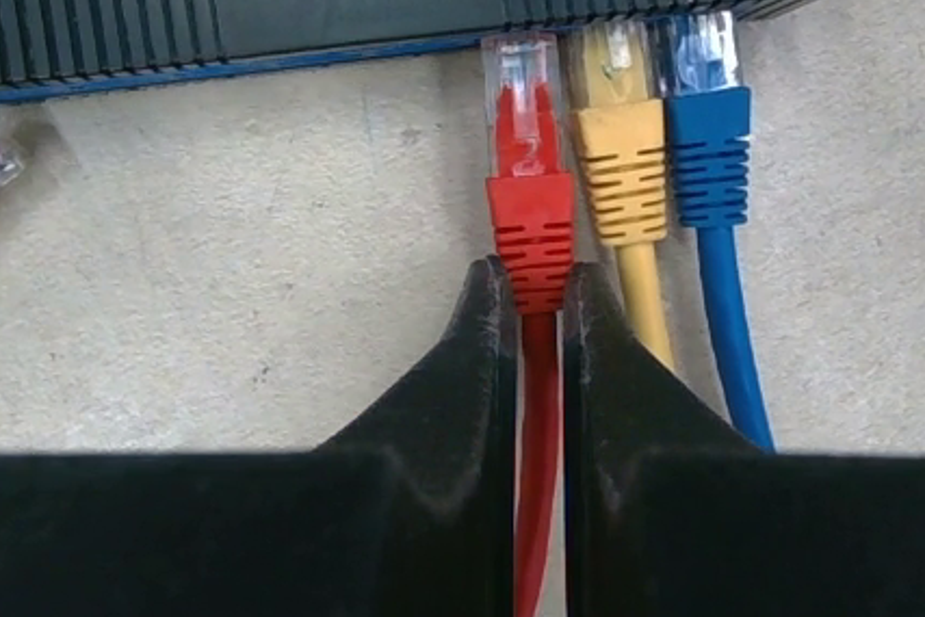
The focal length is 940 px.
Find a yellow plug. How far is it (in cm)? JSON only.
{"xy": [614, 98], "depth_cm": 14.4}
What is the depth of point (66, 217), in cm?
14.8
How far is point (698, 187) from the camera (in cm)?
14.7
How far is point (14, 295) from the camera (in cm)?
14.7
